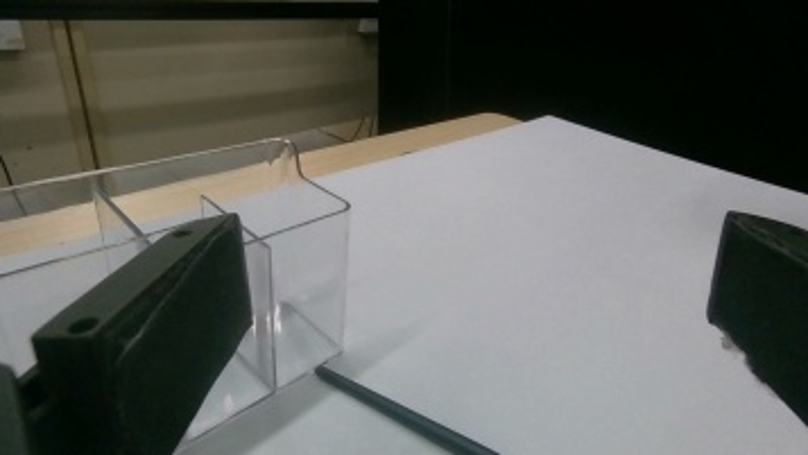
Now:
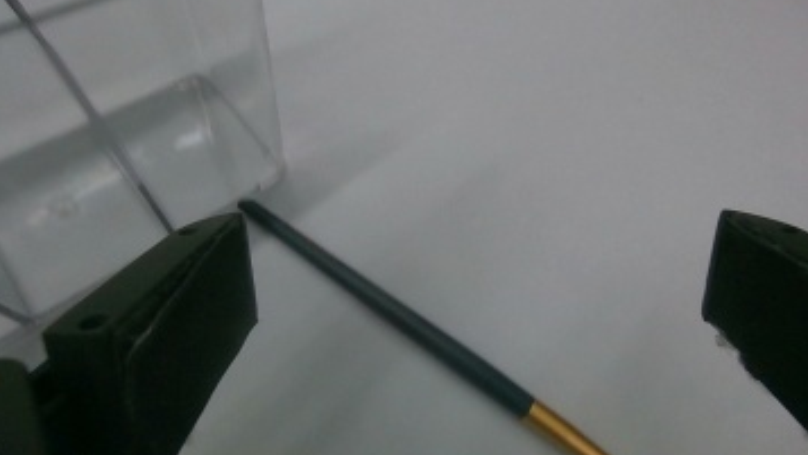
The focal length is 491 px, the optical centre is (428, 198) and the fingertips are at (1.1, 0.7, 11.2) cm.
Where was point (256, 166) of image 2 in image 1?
[325, 349]
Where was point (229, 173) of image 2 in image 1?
[307, 354]
